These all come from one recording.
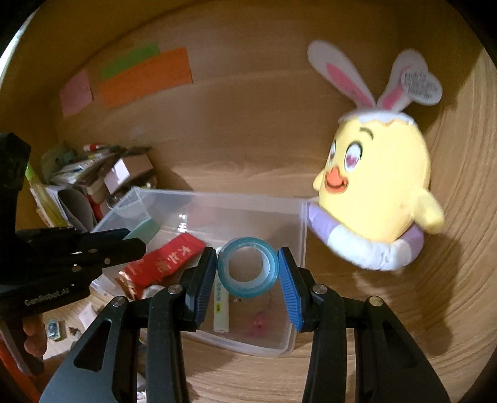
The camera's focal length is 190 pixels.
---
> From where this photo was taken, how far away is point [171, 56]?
Around 20.9 cm.
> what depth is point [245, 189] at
The depth is 34.0 cm.
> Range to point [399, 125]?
Estimated at 12.4 cm.
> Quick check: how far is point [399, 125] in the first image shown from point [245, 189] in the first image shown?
Looks like 26.3 cm.
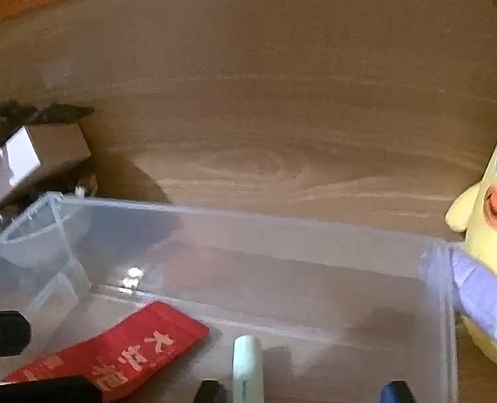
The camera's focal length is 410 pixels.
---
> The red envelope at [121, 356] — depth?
About 22.2 cm.
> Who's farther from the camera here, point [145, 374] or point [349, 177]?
Point [349, 177] is the more distant one.
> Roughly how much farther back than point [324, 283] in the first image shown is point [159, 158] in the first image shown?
About 12.8 cm further away.
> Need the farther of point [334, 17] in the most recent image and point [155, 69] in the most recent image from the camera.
Point [155, 69] in the most recent image, it's more distant.
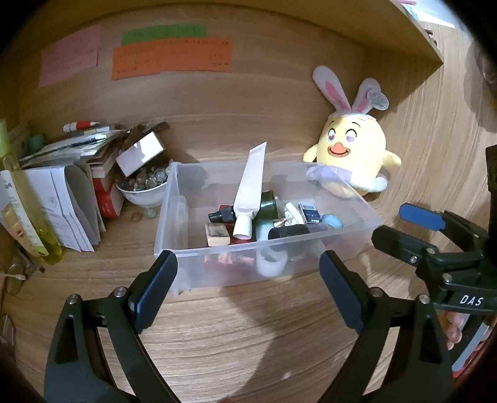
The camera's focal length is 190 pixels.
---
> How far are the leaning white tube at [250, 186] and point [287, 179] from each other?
About 9.9 cm, straight-line.
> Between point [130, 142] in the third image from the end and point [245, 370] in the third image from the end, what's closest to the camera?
Point [245, 370] in the third image from the end, I think.
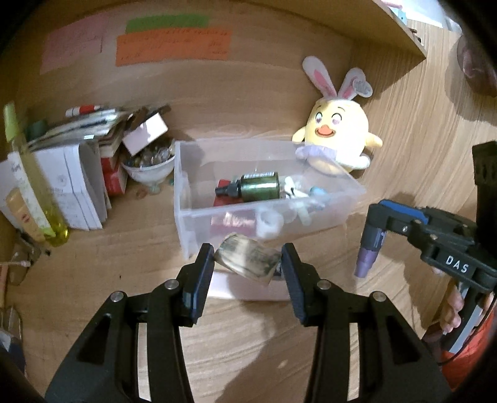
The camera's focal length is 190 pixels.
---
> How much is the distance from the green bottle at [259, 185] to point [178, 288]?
I'd say 19.8 cm.
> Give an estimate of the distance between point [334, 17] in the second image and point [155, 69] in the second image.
Around 13.5 cm, point to point.
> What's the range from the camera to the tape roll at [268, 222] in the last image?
21.8 cm.
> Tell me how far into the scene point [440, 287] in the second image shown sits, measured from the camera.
I'd estimate 17.3 cm.
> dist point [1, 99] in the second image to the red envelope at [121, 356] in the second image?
Best guess: 28.2 cm.
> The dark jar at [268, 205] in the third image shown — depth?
23.6 cm.
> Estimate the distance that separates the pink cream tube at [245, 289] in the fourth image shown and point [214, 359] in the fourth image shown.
Around 8.3 cm.
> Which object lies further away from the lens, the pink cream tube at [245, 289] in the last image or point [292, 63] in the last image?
Point [292, 63] in the last image, I'd say.
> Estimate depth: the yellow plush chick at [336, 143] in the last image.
Depth: 33.6 cm.
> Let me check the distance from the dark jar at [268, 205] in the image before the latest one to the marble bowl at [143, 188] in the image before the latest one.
Somewhere around 17.6 cm.
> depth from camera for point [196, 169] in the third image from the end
I'd say 33.4 cm.
